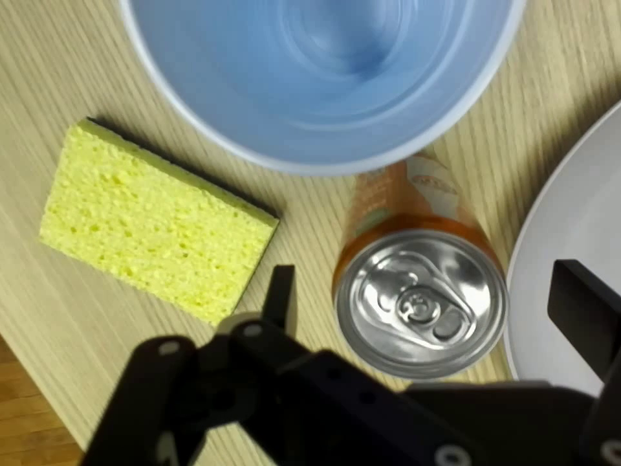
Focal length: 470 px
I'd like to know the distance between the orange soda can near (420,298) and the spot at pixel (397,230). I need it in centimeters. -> Around 2.2cm
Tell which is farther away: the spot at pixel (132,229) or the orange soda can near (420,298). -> The spot at pixel (132,229)
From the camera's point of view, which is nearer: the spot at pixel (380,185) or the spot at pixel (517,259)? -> The spot at pixel (380,185)
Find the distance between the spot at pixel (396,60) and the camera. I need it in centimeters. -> Around 19.8cm
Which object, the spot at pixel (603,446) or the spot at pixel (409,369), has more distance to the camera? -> The spot at pixel (409,369)
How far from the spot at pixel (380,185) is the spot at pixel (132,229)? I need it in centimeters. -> Around 13.5cm
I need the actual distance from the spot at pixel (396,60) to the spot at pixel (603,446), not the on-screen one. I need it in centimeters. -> Around 16.6cm
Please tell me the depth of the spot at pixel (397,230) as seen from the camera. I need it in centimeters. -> Around 14.3cm
